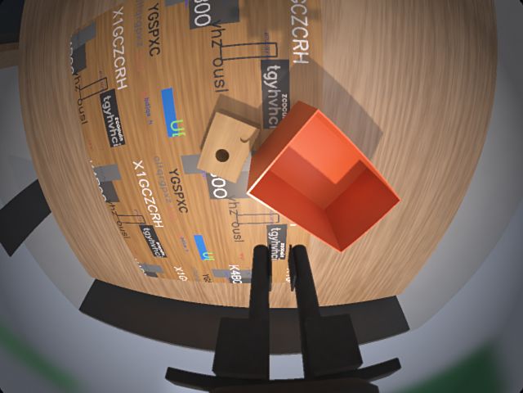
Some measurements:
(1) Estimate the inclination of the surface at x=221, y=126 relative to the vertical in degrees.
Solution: Approximately 90°.
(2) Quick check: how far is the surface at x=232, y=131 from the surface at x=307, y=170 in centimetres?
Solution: Approximately 13.1 centimetres.
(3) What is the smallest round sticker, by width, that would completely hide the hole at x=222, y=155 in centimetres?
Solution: Approximately 1.9 centimetres.
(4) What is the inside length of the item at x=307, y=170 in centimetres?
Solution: Approximately 15.4 centimetres.
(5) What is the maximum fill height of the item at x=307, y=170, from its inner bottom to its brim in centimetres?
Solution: Approximately 10.1 centimetres.
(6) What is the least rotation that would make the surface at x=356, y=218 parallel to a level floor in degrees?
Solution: Approximately 90°.
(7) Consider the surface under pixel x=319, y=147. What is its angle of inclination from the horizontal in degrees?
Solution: Approximately 0°.
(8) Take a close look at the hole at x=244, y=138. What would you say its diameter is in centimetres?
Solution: Approximately 1.1 centimetres.
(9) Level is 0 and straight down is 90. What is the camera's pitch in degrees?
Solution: Approximately 59°.
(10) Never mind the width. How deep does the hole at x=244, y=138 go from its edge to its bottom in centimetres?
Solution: Approximately 0.4 centimetres.
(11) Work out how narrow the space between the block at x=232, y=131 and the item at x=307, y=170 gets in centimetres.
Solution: Approximately 0.8 centimetres.
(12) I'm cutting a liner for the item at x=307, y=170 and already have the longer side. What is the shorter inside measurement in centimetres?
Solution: Approximately 10.5 centimetres.
